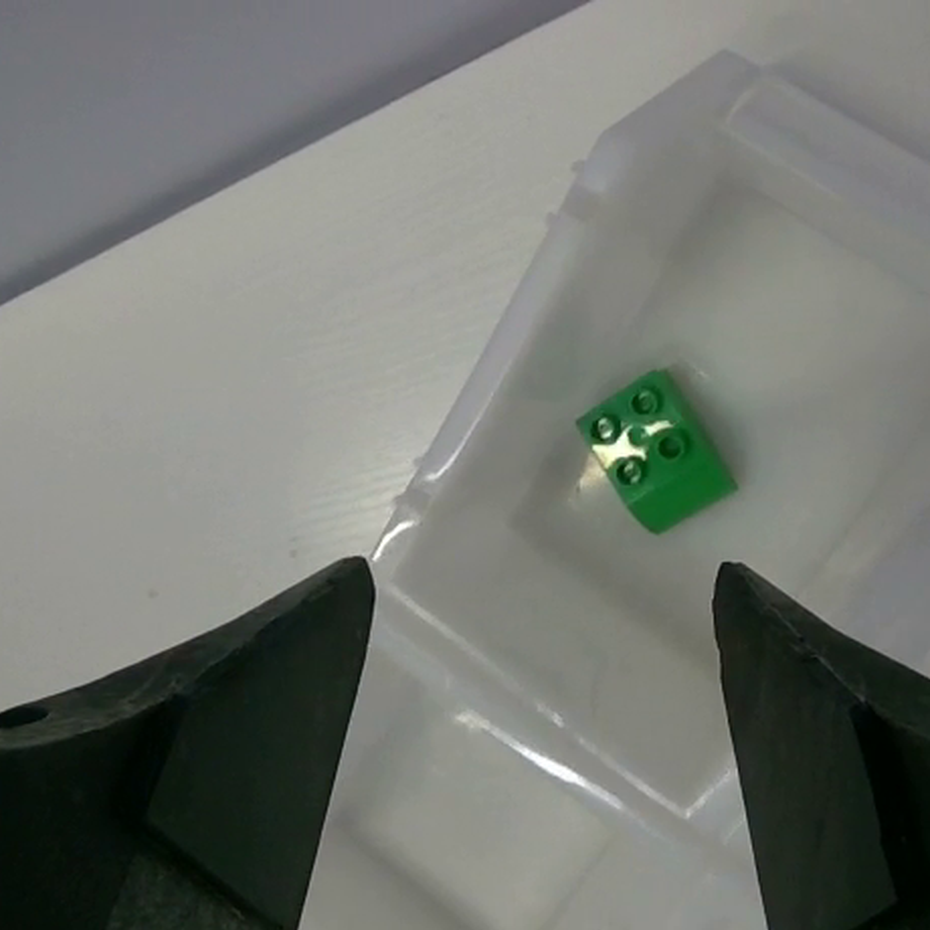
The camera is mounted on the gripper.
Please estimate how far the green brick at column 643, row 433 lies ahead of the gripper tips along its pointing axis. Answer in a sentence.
The forward distance from the fingertips along the tool axis to the green brick at column 643, row 433 is 9.1 centimetres.

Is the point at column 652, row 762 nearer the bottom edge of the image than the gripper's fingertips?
Yes.

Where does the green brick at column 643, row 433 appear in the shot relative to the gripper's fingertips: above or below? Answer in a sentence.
The green brick at column 643, row 433 appears above the gripper's fingertips in the shot.

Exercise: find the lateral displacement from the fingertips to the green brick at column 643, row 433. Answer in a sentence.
The lateral shift required before the jaws line up with the green brick at column 643, row 433 is 2.9 centimetres right.

